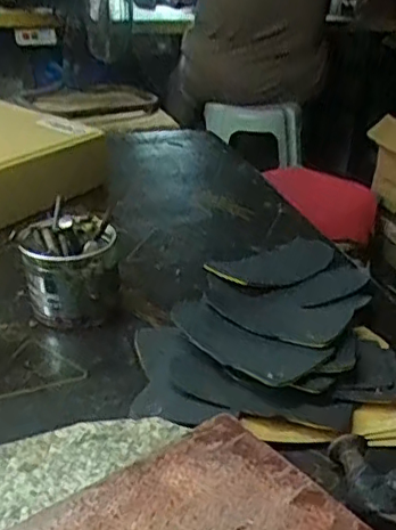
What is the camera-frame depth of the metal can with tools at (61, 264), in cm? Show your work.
Opposite edges: (60, 199), (61, 330)
True span across the line of sight ≈ 12.6 cm
Span in the image = √((61 − 60)² + (330 − 199)²) = 131 px
Focal length ≈ 650 px
Distance from the camera = focal length × true span ÷ span in the image = 650 × 12.6 ÷ 131 = 62.5 cm
